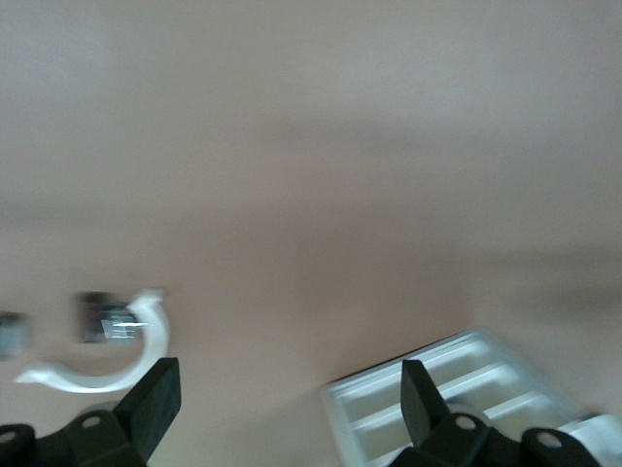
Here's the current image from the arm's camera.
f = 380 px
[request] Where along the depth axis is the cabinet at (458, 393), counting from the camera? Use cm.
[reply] 58.9 centimetres
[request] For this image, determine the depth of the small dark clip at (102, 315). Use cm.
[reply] 47.5 centimetres
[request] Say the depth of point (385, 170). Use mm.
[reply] 515 millimetres
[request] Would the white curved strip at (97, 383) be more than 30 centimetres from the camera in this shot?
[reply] Yes
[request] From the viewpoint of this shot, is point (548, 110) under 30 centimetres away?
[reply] No
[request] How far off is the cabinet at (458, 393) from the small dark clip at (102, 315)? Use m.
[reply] 0.529 metres
